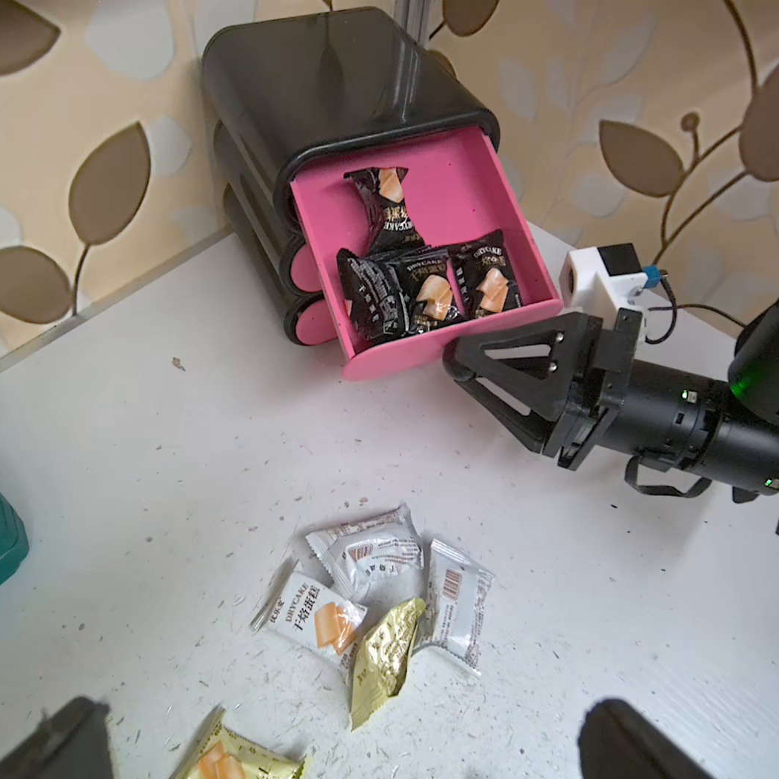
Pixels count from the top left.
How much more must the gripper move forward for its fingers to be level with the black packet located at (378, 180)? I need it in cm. 35 cm.
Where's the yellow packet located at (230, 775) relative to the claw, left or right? Left, that's it.
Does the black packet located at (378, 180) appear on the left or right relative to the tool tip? The answer is right.
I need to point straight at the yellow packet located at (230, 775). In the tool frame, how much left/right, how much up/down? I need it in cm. It's 7 cm left and 21 cm down in the gripper's frame.
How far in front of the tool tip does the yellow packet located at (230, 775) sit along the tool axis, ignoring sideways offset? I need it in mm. That'd be 117 mm.
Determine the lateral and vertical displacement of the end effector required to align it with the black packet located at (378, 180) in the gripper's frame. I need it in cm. To line the gripper up with the black packet located at (378, 180) in its own frame, it should move 2 cm right and 8 cm up.
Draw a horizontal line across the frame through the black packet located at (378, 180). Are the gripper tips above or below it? In the frame, the gripper tips are below the black packet located at (378, 180).
